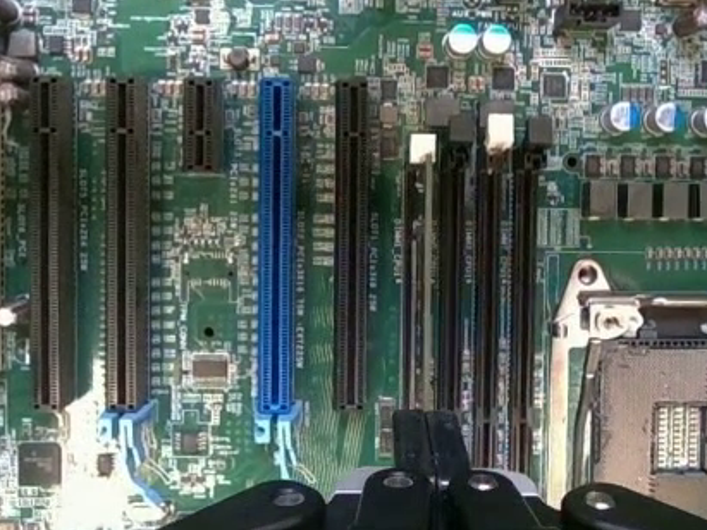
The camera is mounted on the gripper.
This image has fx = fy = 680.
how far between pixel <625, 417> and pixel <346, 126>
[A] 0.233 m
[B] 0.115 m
[B]
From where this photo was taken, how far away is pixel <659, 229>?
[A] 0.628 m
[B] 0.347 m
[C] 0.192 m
[C]
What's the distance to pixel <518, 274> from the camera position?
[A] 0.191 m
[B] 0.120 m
[A]
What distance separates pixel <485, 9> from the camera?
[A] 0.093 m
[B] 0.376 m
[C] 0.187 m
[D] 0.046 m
[C]
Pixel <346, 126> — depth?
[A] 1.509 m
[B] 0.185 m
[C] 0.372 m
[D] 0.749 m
[B]
